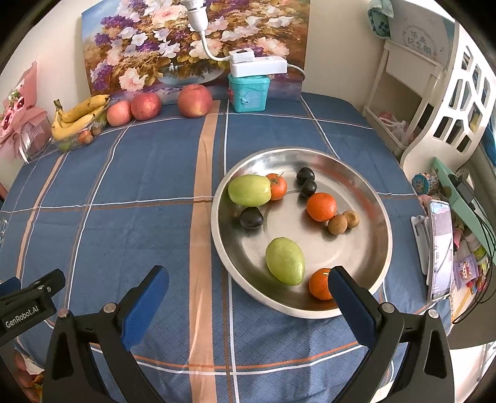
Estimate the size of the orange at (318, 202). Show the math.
Physical span ~ 3.6 cm
Edges: (313, 194), (329, 219)
Span in the image = sqrt((329 - 313)**2 + (219 - 194)**2) = 30 px
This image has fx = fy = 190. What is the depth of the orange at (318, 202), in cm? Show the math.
Distance from the camera = focal length * physical span / span in the image = 190 * 3.6 / 30 = 22.8 cm
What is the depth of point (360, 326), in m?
0.062
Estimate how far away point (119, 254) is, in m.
0.201
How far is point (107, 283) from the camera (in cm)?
17.9
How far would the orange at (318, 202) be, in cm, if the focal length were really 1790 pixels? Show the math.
Distance from the camera = focal length * physical span / span in the image = 1790 * 3.6 / 30 = 214.8 cm
